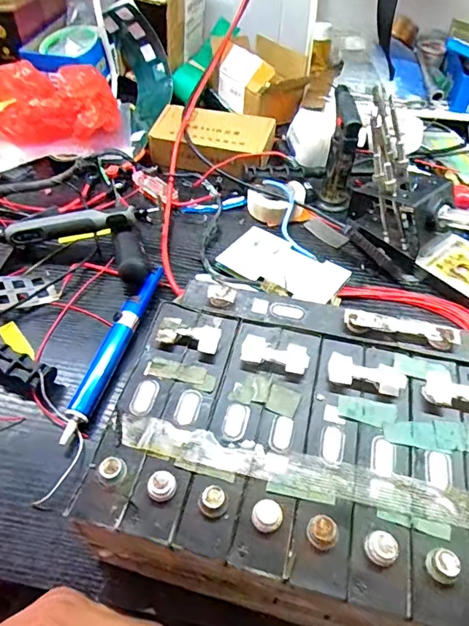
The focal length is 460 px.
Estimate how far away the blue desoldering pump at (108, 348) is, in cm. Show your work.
Endpoints: (155, 268), (62, 446)
Actual size ≈ 17.9 cm
Apparent size = √((155 − 62)² + (446 − 268)²) = 201 px
Distance = focal length × actual size ÷ apparent size = 460 × 17.9 ÷ 201 = 41.0 cm
